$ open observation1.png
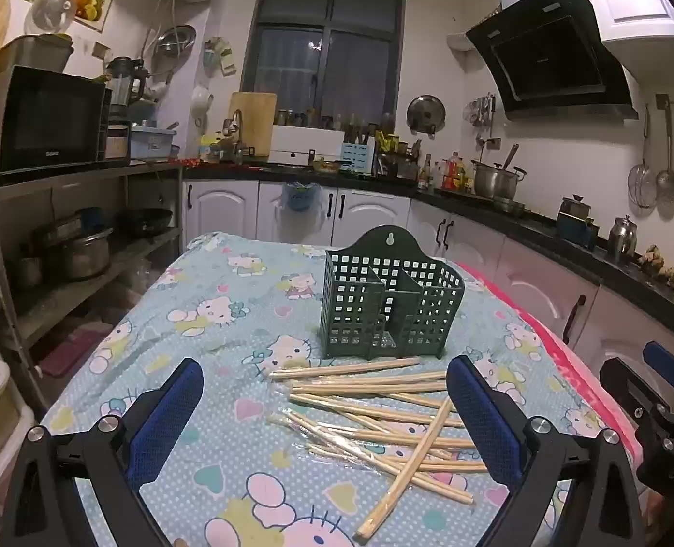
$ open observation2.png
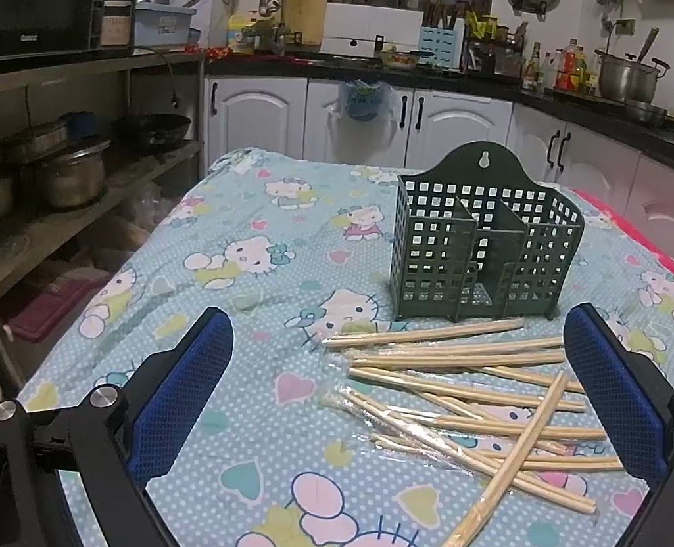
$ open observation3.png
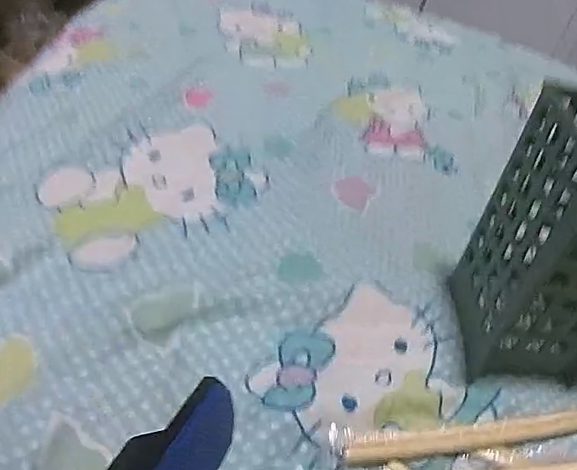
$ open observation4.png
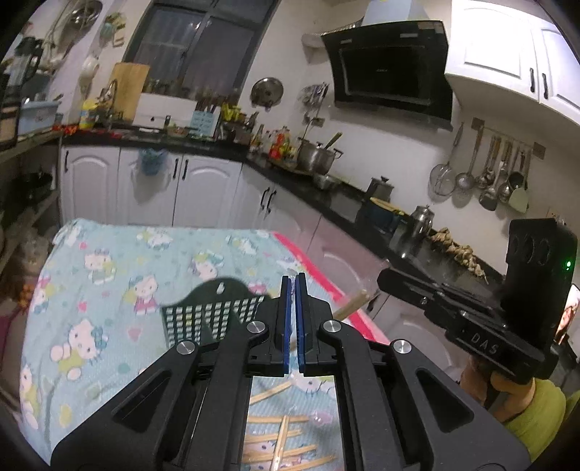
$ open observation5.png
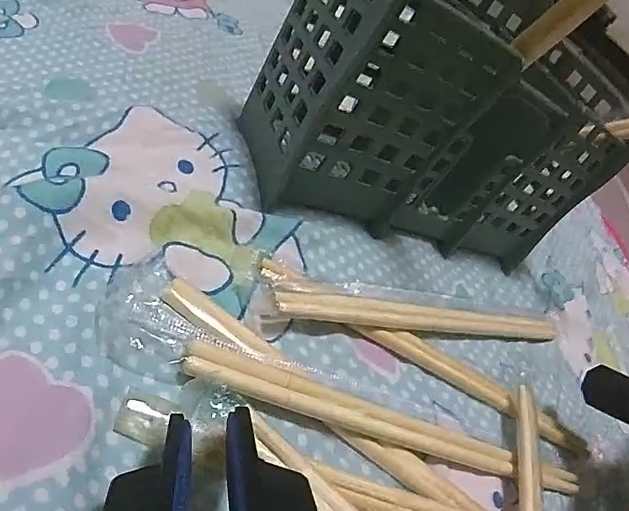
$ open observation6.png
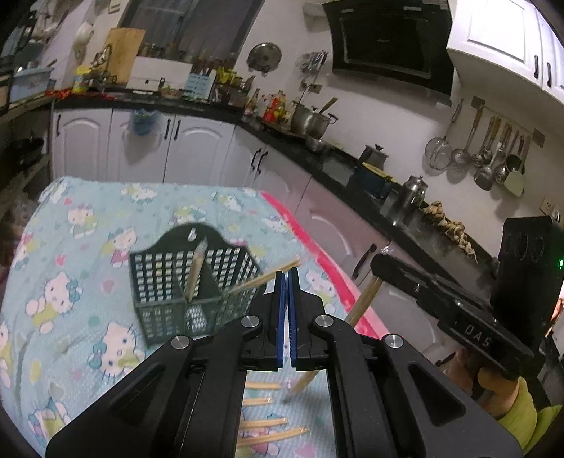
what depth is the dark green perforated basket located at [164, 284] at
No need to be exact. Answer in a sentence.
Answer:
The range from the camera to the dark green perforated basket located at [164, 284] is 29 centimeters.
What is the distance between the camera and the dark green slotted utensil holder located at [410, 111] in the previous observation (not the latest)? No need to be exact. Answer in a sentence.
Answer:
The depth at the dark green slotted utensil holder located at [410, 111] in the previous observation (not the latest) is 19 centimeters.
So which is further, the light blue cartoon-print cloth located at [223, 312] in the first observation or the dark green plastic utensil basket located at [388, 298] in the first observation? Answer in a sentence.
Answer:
Between the light blue cartoon-print cloth located at [223, 312] in the first observation and the dark green plastic utensil basket located at [388, 298] in the first observation, the object deeper in the scene is the light blue cartoon-print cloth.
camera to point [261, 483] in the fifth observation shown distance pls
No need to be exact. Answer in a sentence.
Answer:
The depth at point [261, 483] in the fifth observation shown is 9 centimeters.
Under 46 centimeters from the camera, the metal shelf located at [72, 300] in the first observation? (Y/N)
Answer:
N.
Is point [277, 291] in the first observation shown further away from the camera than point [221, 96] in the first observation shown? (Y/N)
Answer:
N.
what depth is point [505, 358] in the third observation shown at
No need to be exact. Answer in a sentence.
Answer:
Point [505, 358] in the third observation shown sits 22 centimeters from the camera.
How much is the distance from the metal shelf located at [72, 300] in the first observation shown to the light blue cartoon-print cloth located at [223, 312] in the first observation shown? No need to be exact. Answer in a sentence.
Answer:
The estimated distance from the light blue cartoon-print cloth located at [223, 312] in the first observation shown to the metal shelf located at [72, 300] in the first observation shown is 61 centimeters.
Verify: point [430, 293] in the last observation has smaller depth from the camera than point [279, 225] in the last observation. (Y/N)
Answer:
Y.
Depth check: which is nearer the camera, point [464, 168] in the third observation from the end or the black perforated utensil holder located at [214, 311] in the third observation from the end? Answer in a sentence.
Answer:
Looking at point [464, 168] in the third observation from the end and the black perforated utensil holder located at [214, 311] in the third observation from the end, what sits nearer the lens is the black perforated utensil holder located at [214, 311] in the third observation from the end.
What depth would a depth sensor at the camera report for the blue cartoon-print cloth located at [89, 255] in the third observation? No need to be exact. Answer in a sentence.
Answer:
As far as I can tell, the blue cartoon-print cloth located at [89, 255] in the third observation is 24 centimeters from the camera.
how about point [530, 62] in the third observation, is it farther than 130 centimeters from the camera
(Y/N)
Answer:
N.
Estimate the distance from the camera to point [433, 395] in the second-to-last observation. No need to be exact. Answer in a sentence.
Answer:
The camera is separated from point [433, 395] in the second-to-last observation by 19 centimeters.
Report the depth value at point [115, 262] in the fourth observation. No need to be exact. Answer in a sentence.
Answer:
Point [115, 262] in the fourth observation appears at a camera distance of 41 centimeters.
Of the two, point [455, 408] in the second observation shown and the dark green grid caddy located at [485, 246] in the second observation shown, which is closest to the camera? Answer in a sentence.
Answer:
The nearer to the camera, of point [455, 408] in the second observation shown and the dark green grid caddy located at [485, 246] in the second observation shown, is point [455, 408] in the second observation shown.
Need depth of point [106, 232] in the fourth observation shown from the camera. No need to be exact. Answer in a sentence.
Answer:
From where the picture was taken, point [106, 232] in the fourth observation shown is about 48 centimeters away.
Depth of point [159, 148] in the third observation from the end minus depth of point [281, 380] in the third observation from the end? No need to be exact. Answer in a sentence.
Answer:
With point [281, 380] in the third observation from the end set to zero depth, point [159, 148] in the third observation from the end sits at 77 centimeters.
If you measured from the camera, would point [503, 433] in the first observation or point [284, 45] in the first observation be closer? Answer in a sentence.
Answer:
In the comparison between point [503, 433] in the first observation and point [284, 45] in the first observation, the closer to the camera is point [503, 433] in the first observation.
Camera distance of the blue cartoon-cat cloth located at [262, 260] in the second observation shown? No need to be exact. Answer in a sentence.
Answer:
The blue cartoon-cat cloth located at [262, 260] in the second observation shown appears at a camera distance of 47 centimeters.
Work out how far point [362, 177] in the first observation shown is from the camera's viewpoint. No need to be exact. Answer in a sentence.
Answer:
Point [362, 177] in the first observation shown lies at roughly 184 centimeters from the camera.
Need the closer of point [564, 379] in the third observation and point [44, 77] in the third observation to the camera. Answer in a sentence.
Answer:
Of the two, point [564, 379] in the third observation and point [44, 77] in the third observation, the one nearest the camera is point [564, 379] in the third observation.
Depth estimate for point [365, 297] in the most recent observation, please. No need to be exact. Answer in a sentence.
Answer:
The depth of point [365, 297] in the most recent observation is 16 centimeters.
